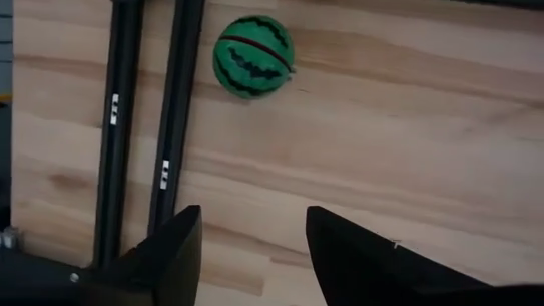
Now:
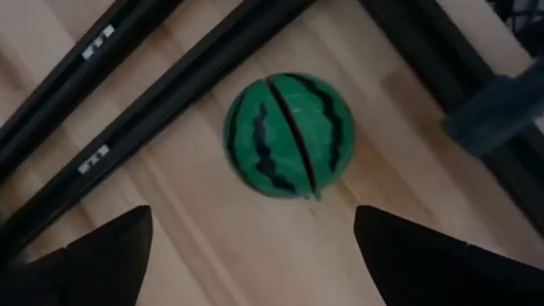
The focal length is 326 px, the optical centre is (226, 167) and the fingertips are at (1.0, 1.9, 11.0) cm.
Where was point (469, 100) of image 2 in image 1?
out of view
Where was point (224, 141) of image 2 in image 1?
[226, 87]
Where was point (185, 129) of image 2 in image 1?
[200, 113]
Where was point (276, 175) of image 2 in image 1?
[264, 72]
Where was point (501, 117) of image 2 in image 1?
out of view
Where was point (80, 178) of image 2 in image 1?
[166, 193]
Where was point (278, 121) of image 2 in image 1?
[243, 47]
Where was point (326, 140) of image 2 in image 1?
[271, 36]
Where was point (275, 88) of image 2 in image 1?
[228, 36]
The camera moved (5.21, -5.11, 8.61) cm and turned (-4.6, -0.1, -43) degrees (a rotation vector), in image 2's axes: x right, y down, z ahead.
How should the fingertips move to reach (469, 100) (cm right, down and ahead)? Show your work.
Match in image 1: out of view, so can't triangulate
Depth by eye ≈ 14.1 cm
Right of the camera ≈ 10.7 cm
Down from the camera ≈ -2.9 cm
Offset = (right, down, depth) − fingertips = (10.7, -2.9, 14.1) − (1.0, 1.9, 11.0) = (9.7, -4.8, 3.1) cm
If I closed now, would that point be between the fingertips? no
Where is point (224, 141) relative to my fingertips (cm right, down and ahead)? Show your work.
Match in image 1: (226, 87)
Lens distortion: small
With the camera's turn undone = (226, 87) rotated by (4.6, 0.1, 43) degrees = (292, 83)
Parallax in x = 292 − 224 = 68 px
Pixels from centre = 292 − 226 = 66 px
Depth = (focal length × move right − pixels from centre × move ahead) ÷ parallax = (326 × 5.21 − 66 × 8.61) ÷ 68 = (1698.46 − 568.26) ÷ 68 = 1130.2 ÷ 68 = 16.6 cm
Right of the camera = (x − centre x) × depth ÷ focal length = (224 − 226) × 16.6 ÷ 326 = -0.1 cm
Down from the camera = (y − centre y) × depth ÷ focal length = (141 − 167) × 16.6 ÷ 326 = -1.3 cm
Offset = (right, down, depth) − fingertips = (-0.1, -1.3, 16.6) − (1.0, 1.9, 11.0) = (-1.1, -3.2, 5.6) cm
If I closed now, would that point be between the fingertips? no
